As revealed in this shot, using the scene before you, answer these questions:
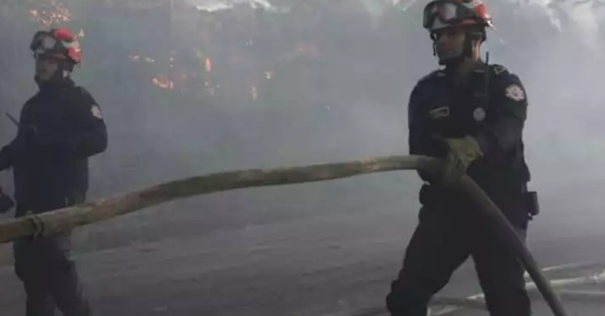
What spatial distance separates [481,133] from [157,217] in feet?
22.8

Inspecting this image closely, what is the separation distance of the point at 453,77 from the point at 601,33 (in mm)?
17136

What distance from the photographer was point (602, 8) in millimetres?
18785

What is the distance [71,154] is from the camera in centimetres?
416

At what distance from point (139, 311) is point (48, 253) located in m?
1.43

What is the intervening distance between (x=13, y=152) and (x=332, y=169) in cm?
211

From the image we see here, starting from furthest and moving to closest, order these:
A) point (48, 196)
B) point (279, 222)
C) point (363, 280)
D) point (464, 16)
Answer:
point (279, 222) > point (363, 280) > point (48, 196) > point (464, 16)

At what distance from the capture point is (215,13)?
1292 centimetres

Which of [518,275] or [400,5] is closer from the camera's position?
[518,275]

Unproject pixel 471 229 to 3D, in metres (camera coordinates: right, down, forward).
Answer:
(0.64, 0.27, 3.23)

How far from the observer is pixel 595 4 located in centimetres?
1853

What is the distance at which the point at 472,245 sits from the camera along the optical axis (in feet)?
10.7

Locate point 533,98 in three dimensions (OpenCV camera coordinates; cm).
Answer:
(473, -121, 1768)

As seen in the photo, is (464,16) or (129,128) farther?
(129,128)

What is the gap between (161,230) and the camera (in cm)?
931

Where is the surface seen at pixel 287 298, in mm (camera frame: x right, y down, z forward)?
(-108, 967, 5774)

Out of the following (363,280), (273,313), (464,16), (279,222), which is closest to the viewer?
(464,16)

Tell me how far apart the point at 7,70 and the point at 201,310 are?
18.6 feet

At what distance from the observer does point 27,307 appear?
4393 mm

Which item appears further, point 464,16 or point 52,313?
point 52,313

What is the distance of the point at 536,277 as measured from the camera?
3.31 meters

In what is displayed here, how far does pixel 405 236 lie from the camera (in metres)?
8.85

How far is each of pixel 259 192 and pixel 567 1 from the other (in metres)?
9.96
